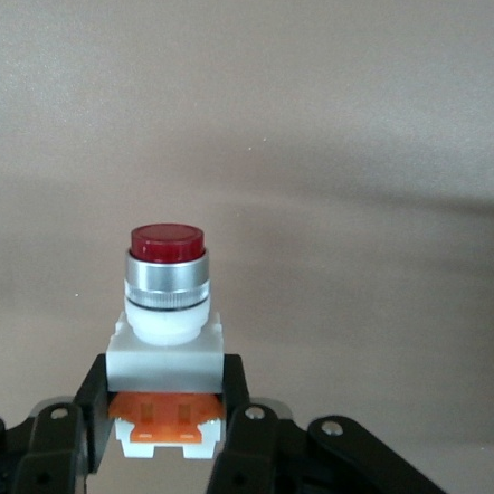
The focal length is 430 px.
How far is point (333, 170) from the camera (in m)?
0.253
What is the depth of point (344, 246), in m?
0.265
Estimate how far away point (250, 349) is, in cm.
28.1
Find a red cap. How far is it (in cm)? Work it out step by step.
Location: (158, 243)
Edges: (131, 243), (203, 243)
Size in the image = 203 - 131 = 72 px
Actual size ≈ 2.3 cm
Depth = focal length * actual size / size in the image = 430 * 2.3 / 72 = 13.7 cm
